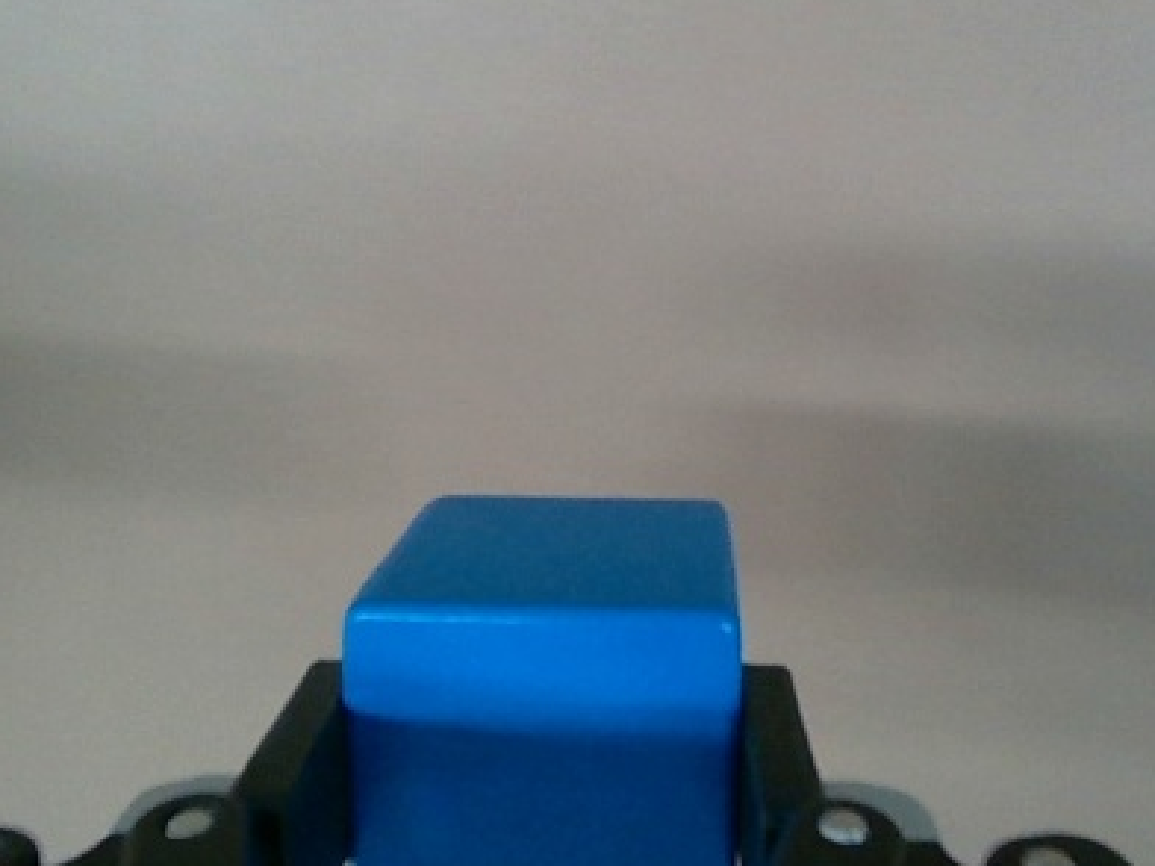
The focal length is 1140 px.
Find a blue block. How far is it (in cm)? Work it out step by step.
Location: (543, 649)
Edges: (350, 733), (733, 740)
Span in pixels = sqrt((733 - 350)^2 + (740 - 733)^2) = 383 px
True span: about 4.6 cm
Distance from the camera = focal length * true span / span in pixels = 1140 * 4.6 / 383 = 13.7 cm
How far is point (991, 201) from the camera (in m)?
0.36
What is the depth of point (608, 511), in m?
0.18
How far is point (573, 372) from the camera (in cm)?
38.1
